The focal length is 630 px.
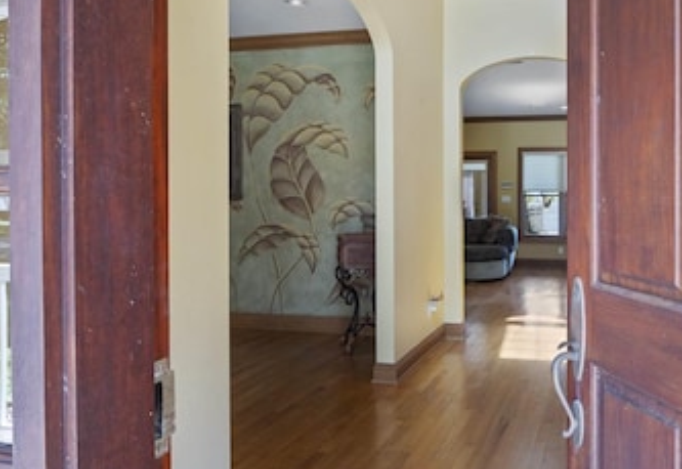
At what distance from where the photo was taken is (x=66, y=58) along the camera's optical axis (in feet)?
2.18

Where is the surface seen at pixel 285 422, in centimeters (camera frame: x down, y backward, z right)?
(105, -364, -29)

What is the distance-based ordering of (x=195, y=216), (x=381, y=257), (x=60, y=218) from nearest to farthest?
1. (x=60, y=218)
2. (x=195, y=216)
3. (x=381, y=257)

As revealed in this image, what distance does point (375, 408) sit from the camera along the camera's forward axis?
3811 mm

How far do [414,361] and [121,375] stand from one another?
405cm

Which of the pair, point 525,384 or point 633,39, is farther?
point 525,384

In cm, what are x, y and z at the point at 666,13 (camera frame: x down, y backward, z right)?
(-39, -103, 57)

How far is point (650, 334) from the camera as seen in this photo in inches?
42.9

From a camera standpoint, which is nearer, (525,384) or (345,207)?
(525,384)

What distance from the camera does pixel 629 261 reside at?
1168 millimetres

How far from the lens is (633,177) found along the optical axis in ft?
3.78

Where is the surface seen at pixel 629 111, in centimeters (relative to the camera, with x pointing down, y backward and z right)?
(-24, -116, 56)

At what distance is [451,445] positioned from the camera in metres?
3.20

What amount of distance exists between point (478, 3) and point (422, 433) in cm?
381

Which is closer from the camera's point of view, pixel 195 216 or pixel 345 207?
pixel 195 216

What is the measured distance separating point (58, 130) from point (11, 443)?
13.5 inches

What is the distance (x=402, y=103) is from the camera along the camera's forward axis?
4.29 m

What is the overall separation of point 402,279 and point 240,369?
4.56 ft

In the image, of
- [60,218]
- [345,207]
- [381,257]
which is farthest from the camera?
[345,207]

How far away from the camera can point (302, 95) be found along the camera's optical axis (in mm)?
5713

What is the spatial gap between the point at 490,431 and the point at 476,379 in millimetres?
968

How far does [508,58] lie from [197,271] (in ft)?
13.1

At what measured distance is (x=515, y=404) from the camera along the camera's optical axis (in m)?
3.77
